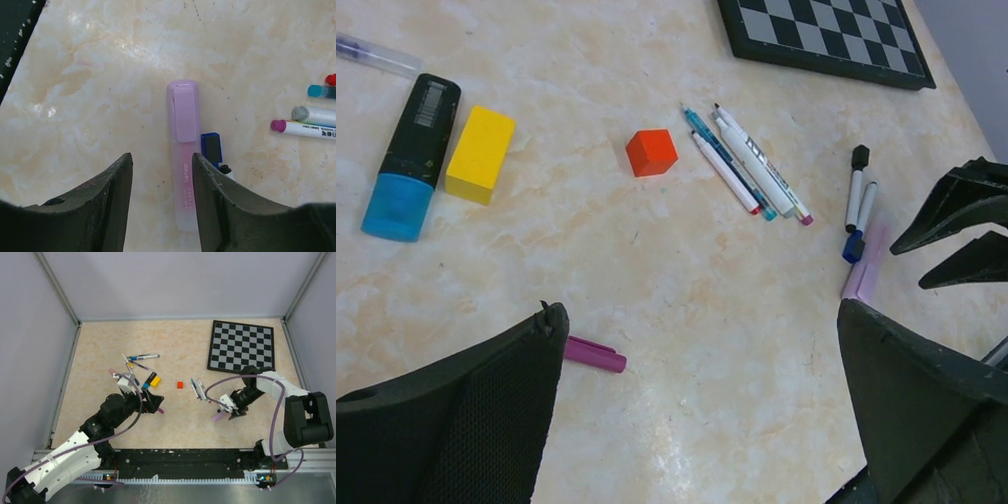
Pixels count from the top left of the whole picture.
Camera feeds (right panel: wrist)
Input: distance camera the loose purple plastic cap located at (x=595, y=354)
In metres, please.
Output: 0.275 m
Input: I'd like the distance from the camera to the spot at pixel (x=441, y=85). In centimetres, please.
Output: 28.3 cm
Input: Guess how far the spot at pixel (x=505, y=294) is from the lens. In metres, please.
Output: 0.274 m
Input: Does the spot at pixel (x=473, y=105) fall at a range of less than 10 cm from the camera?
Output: no
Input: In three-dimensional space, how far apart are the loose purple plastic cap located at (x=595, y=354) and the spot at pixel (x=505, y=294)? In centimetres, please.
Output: 6.4 cm
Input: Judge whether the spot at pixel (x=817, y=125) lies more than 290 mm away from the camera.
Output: yes
